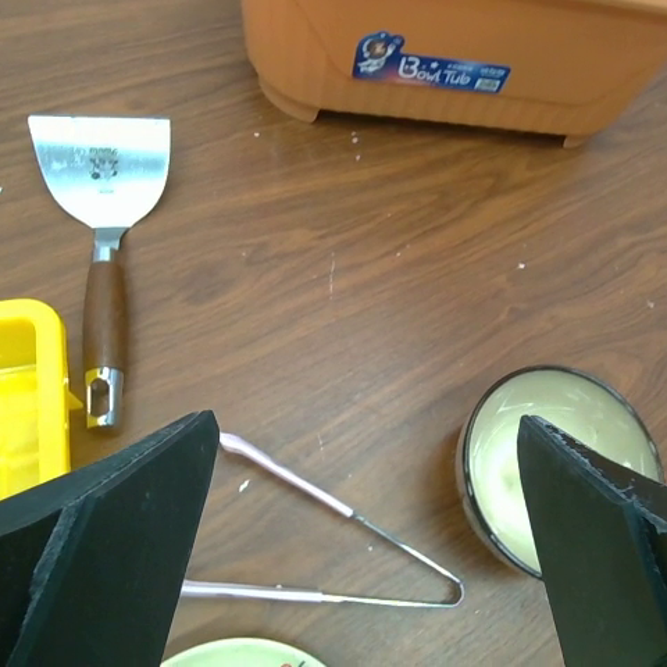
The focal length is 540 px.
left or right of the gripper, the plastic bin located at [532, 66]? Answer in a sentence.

Relative to my fingers, the plastic bin located at [532, 66] is on my right.

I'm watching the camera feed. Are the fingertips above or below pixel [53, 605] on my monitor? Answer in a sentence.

In the photo, the fingertips are above pixel [53, 605].

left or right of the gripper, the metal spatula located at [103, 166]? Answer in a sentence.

Relative to my fingers, the metal spatula located at [103, 166] is on my left.

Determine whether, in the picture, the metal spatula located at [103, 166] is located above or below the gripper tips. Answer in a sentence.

The metal spatula located at [103, 166] appears above the gripper tips in the picture.

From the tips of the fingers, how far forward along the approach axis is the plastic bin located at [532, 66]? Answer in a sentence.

Along where the gripper points, the separation between its tips and the plastic bin located at [532, 66] is 34.5cm.

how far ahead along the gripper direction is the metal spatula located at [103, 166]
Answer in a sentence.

The approach-axis offset between the TCP and the metal spatula located at [103, 166] is 26.6cm.

